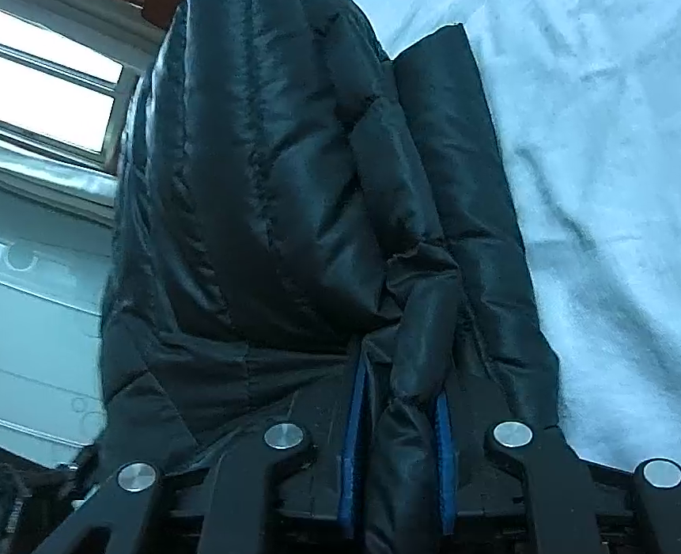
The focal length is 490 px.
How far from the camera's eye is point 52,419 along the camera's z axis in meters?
2.026

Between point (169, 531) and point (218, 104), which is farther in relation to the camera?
point (218, 104)

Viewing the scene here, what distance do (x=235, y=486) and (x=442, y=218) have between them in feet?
0.287

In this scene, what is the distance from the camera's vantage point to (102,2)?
5.362ft

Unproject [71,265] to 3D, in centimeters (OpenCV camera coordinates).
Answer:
(-154.9, -2.5, 250.3)

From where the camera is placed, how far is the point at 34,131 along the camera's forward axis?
2364mm

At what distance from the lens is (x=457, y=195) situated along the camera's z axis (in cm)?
12.8

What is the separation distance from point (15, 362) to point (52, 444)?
442mm

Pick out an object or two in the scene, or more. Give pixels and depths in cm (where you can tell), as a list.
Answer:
- window [2,63]
- jacket [271,182]: 12.6 cm

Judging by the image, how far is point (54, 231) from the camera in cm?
255.1

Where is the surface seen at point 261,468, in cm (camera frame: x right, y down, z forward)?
(-1.3, 3.1, 7.4)

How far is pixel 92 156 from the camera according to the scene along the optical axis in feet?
8.324

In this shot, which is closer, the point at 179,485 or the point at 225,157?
the point at 179,485

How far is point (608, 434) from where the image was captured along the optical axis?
99 mm

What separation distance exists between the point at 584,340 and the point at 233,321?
9.1 cm

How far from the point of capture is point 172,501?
7.2cm

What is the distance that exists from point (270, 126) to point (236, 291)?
0.045 m

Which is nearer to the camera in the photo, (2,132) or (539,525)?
(539,525)
